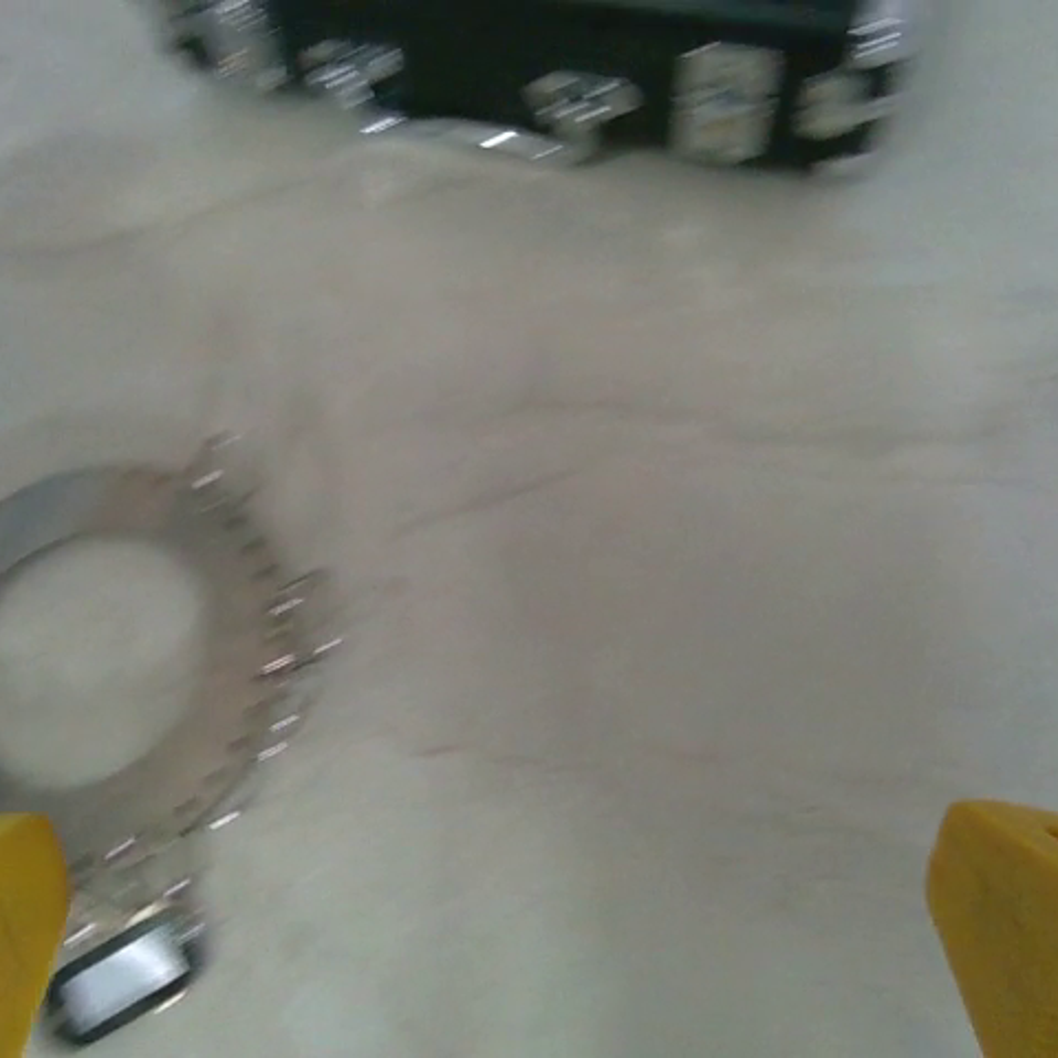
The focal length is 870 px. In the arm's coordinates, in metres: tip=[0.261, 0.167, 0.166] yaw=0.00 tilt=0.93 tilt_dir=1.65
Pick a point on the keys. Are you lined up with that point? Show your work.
Keys: at (93, 503)
Where the gripper would land if lowered straight down: (553, 921)
Error right in the picture ≈ -0.156 m
Error up in the picture ≈ 0.136 m
Picture right, in the arm's axes = (cos(yaw), sin(yaw)) = (cos(0.00), sin(0.00)) = (1.000, 0.000)
Picture up, in the arm's axes = (-sin(yaw), cos(yaw)) = (0.000, 1.000)
Move = error right * picture right + error up * picture up = -0.156 * (1.000, 0.000) + 0.136 * (0.000, 1.000) = (-0.156, 0.136) m
Goal = tip + move = (0.261, 0.167) + (-0.156, 0.136) = (0.105, 0.303) m
Length of the move = sqrt((-0.156)^2 + 0.136^2) = 0.207 m
Lined up (within 0.02 m)? 0.207 >= 0.02, so no
